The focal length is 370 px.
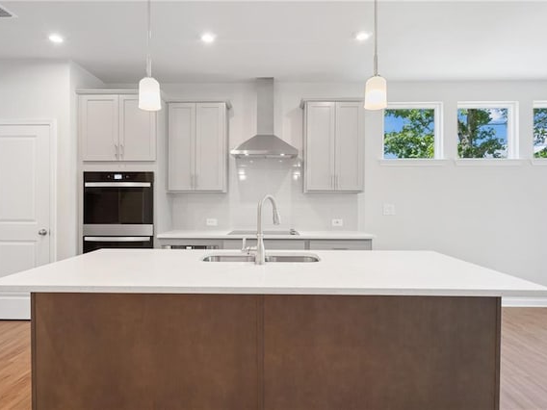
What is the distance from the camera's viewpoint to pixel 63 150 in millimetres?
3722

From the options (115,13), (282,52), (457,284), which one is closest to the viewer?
(457,284)

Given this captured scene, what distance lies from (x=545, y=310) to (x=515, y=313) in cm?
43

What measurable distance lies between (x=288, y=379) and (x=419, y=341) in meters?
0.60

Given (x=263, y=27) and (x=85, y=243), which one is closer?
(x=263, y=27)

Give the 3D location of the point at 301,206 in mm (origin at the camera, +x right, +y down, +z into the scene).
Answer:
(338, 17, 4482)

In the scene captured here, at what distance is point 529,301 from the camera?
4.49 meters

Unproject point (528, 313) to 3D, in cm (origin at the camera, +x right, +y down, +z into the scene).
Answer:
(284, 121, 423)

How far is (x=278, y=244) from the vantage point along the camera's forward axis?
3856 mm

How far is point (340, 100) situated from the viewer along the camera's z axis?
412cm

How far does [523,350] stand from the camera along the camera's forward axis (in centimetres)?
317

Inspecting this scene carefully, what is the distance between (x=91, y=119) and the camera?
381cm

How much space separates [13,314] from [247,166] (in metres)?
2.91

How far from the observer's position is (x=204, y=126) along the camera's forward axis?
4131mm

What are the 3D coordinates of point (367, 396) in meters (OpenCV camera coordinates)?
(0.41, 0.84, 1.64)

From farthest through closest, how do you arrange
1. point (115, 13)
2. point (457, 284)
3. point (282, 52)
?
point (282, 52), point (115, 13), point (457, 284)

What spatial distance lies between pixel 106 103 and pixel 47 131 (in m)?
0.64

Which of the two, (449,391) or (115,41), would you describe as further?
(115,41)

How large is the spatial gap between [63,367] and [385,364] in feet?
4.66

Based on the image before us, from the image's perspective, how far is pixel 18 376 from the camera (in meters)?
2.57

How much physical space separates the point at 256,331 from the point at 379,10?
2466 mm

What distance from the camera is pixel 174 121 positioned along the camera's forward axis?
13.5 feet

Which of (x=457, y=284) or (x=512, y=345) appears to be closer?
(x=457, y=284)
